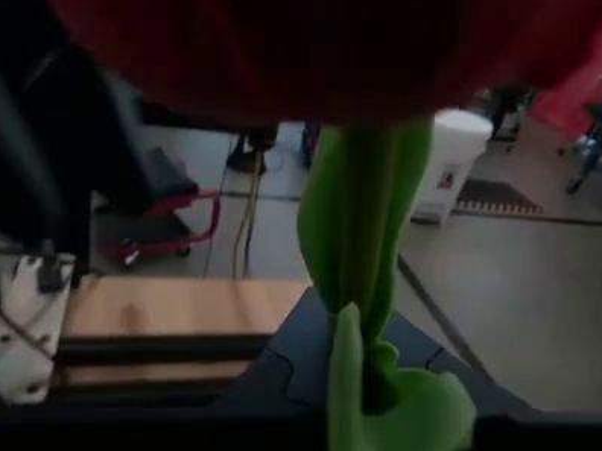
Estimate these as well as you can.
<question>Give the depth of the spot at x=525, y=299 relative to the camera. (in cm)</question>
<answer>roughly 236.3 centimetres</answer>
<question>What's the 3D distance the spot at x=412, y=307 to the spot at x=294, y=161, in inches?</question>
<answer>roughly 56.1 inches</answer>
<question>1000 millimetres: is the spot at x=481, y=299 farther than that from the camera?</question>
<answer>yep</answer>
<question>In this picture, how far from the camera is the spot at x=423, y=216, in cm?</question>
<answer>roughly 286.3 centimetres</answer>
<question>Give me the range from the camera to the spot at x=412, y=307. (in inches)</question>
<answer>roughly 83.5 inches</answer>
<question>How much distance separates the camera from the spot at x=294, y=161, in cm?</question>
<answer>roughly 320.5 centimetres</answer>
